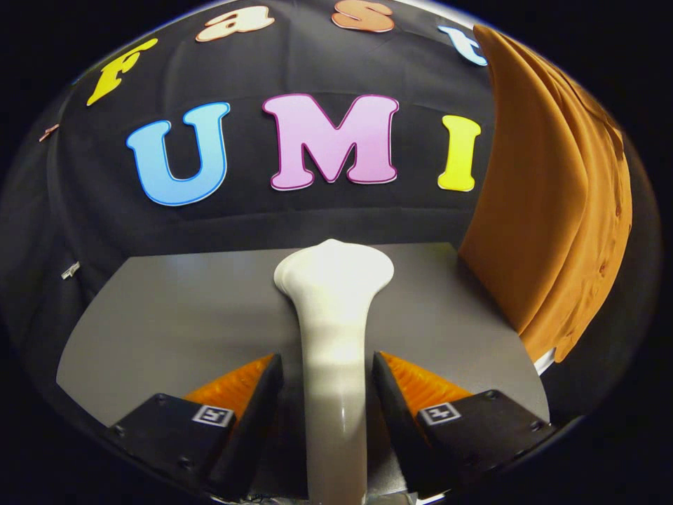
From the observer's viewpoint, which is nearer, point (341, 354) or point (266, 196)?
point (341, 354)

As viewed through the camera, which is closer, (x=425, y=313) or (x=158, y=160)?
(x=425, y=313)

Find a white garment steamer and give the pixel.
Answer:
(334, 315)

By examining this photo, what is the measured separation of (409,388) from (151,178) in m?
0.76

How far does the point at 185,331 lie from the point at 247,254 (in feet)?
0.46

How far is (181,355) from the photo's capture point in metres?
0.15

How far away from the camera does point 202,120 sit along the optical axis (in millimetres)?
425

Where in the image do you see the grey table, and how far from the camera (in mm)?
(169, 322), 178 mm

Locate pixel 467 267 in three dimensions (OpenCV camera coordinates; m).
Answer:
(0.167, 0.020, 0.259)

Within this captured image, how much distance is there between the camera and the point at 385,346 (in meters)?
0.17

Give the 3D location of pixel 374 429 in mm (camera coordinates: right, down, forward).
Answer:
(27, 133, 106)

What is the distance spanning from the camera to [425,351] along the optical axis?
163mm

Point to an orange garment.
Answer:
(540, 210)

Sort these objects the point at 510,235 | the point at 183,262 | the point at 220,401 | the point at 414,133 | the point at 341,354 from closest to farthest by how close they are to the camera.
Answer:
1. the point at 220,401
2. the point at 341,354
3. the point at 510,235
4. the point at 183,262
5. the point at 414,133

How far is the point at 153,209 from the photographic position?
0.52 metres

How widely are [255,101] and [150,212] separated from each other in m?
0.48

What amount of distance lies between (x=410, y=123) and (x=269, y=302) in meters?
0.66

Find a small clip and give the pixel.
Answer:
(70,270)

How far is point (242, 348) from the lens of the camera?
16.4 cm

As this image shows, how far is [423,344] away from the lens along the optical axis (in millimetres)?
170

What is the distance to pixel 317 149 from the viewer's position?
0.55m
